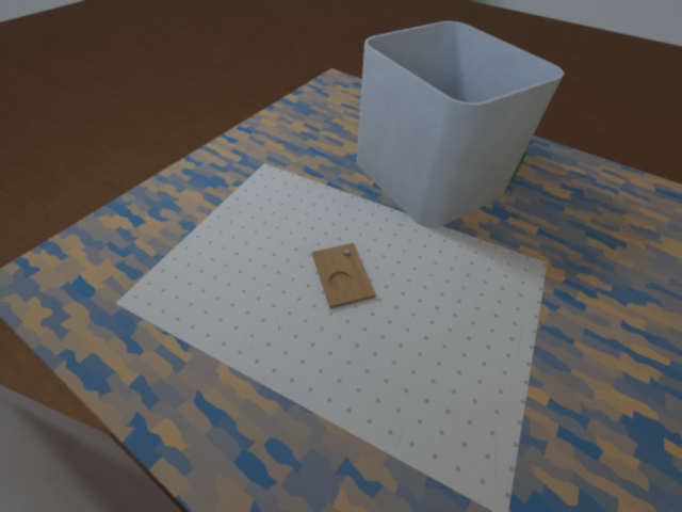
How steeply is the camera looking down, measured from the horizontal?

about 51 degrees

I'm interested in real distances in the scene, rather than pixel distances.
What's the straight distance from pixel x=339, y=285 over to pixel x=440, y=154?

about 11 inches

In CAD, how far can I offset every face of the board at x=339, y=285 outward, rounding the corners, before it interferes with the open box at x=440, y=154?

about 6 inches

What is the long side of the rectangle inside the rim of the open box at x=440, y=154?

about 11 inches

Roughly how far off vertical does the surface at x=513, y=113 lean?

about 0 degrees

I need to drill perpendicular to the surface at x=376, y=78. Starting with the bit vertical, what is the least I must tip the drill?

about 90 degrees

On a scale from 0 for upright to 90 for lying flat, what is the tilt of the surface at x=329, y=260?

about 90 degrees

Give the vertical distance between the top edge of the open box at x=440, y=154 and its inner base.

about 10 inches

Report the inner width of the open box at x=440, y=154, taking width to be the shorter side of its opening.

about 10 inches

